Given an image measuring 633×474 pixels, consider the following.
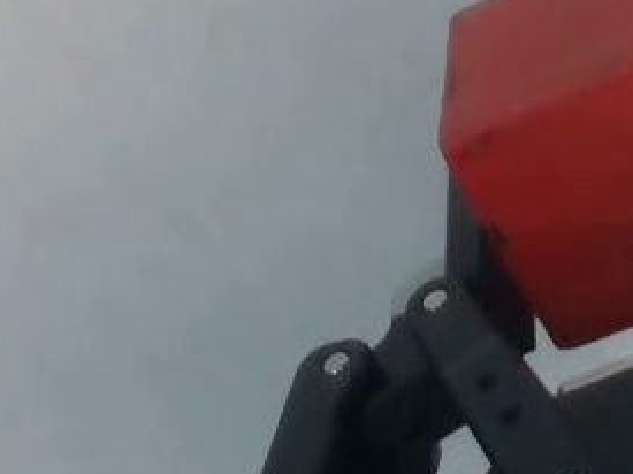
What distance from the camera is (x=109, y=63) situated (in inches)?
17.46

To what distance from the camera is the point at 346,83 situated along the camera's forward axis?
1.421 feet

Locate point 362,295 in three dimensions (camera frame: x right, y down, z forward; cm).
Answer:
(1.6, 2.0, 48.9)

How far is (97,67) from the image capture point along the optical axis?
0.445 meters

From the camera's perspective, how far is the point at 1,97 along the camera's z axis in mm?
460

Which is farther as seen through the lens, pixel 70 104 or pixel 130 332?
pixel 130 332

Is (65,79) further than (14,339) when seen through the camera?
No

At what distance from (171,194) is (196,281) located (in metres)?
0.038

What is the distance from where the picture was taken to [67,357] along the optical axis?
53.3 centimetres

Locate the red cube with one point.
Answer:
(615, 120)

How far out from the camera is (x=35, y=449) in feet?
1.872

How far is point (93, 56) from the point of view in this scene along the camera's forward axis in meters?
0.443

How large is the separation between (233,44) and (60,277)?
0.403 feet

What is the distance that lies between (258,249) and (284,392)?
7.1cm

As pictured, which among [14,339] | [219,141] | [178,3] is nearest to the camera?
[178,3]

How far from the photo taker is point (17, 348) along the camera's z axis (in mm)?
534

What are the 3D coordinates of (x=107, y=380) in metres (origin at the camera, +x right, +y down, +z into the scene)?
(-0.079, 0.055, 0.538)

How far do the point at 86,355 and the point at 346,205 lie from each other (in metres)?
0.128
